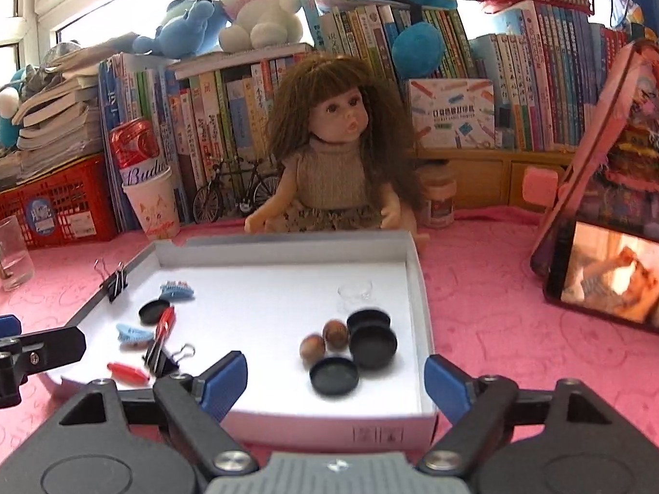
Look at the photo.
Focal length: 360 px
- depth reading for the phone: 25.5cm
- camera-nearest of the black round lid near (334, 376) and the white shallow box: the black round lid
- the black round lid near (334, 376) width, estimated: 3.3cm
